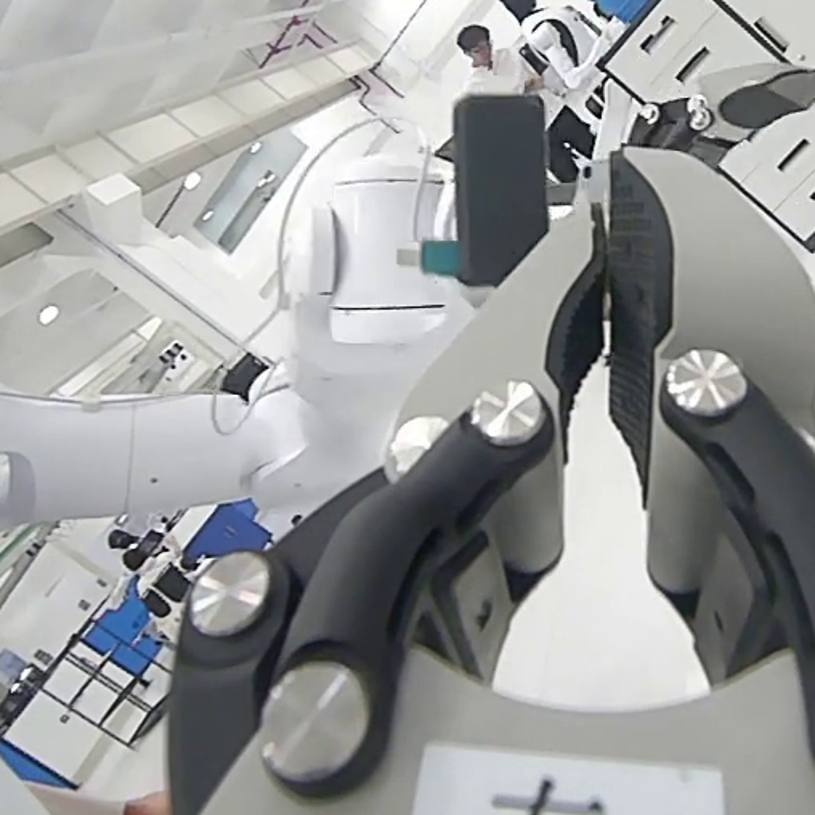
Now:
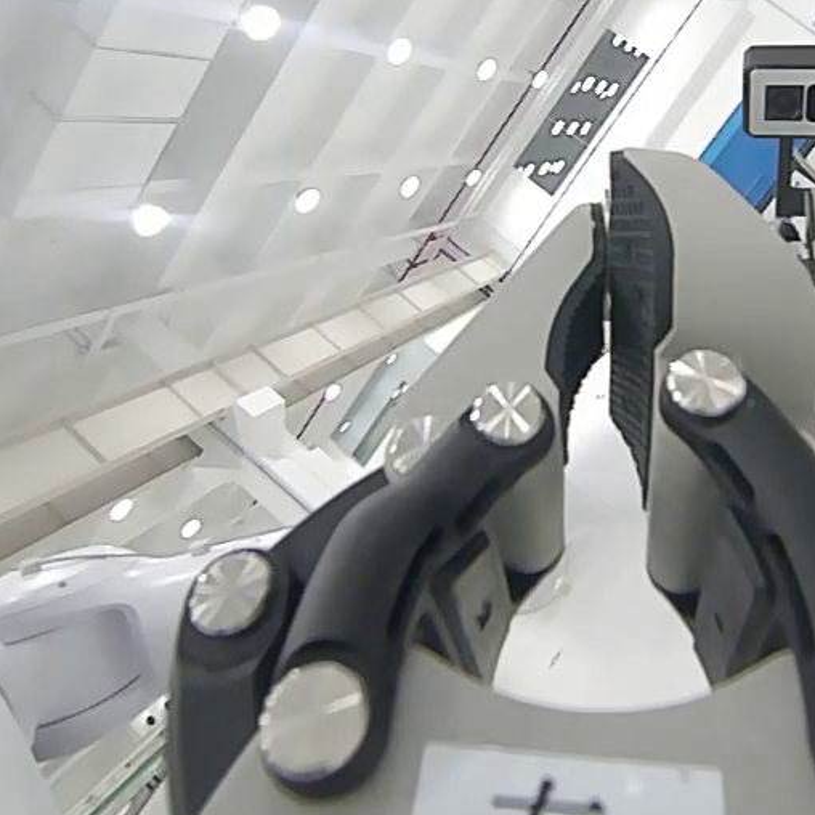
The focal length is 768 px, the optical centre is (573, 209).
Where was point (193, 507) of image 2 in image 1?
[48, 294]
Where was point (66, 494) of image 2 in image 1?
out of view
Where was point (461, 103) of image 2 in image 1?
out of view
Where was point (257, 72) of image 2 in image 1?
out of view
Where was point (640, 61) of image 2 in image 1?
out of view
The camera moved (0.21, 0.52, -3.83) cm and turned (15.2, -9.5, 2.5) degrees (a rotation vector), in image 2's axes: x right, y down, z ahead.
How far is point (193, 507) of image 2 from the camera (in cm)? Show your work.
Match in image 1: (48, 294)
Lens distortion: too large to triangulate
Estimated depth ≈ 552.9 cm
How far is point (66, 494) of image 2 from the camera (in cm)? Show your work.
Match in image 1: out of view, so can't triangulate
Estimated depth ≈ 449.1 cm
